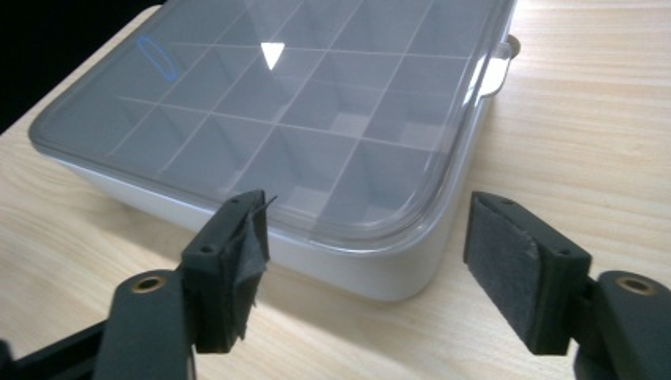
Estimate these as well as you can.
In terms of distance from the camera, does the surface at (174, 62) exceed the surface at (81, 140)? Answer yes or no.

Yes

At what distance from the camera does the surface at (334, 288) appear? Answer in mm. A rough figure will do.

Approx. 221 mm

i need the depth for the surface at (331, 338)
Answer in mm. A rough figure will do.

Approx. 205 mm

